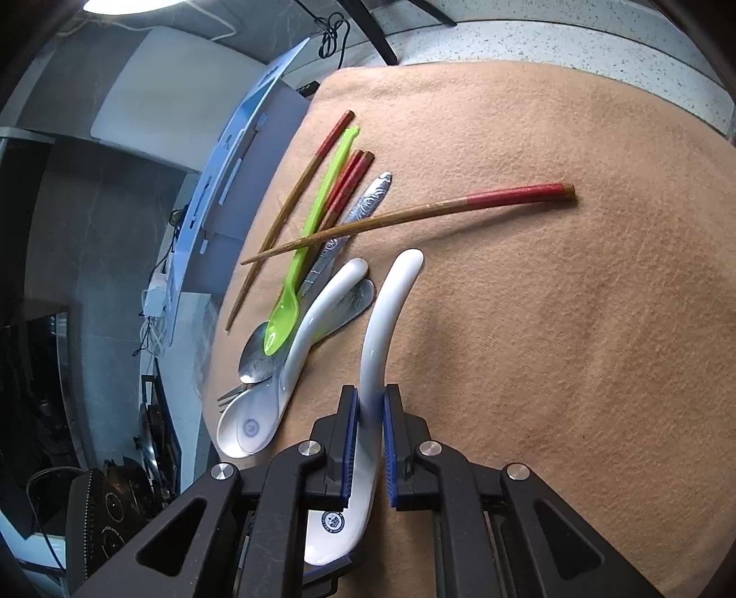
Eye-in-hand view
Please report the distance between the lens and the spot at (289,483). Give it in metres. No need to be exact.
around 0.06 m
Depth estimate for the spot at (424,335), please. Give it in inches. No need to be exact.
around 5 in
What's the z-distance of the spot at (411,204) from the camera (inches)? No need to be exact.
around 6 in
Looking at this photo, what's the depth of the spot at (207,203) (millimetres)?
around 227 mm
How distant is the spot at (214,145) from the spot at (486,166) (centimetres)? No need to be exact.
around 58 cm
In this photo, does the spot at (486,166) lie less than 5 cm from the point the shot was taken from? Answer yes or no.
no
